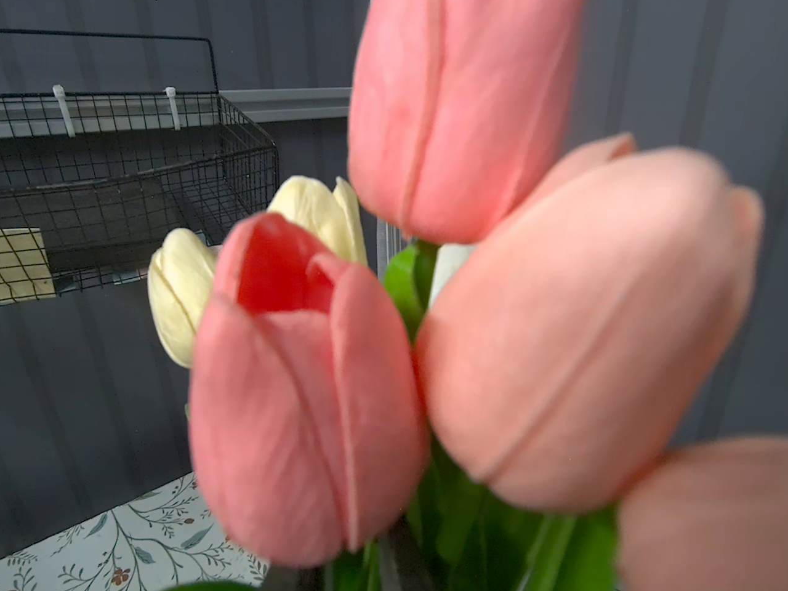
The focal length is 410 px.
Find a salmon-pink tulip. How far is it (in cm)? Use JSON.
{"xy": [471, 34], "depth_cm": 5.3}
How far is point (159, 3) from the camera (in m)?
0.391
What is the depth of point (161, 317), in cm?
12.4
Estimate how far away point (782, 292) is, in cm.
28.2
